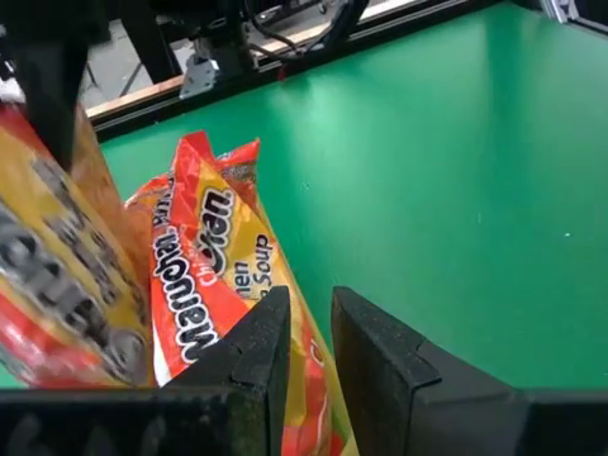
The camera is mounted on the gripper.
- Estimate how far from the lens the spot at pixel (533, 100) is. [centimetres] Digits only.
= 36.6
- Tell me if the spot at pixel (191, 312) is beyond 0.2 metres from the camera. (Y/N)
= N
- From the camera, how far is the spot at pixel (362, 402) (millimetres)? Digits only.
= 80
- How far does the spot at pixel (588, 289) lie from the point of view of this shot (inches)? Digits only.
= 8.8
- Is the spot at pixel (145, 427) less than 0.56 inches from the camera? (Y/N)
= N
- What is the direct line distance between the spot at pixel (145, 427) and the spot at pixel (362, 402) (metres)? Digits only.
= 0.054
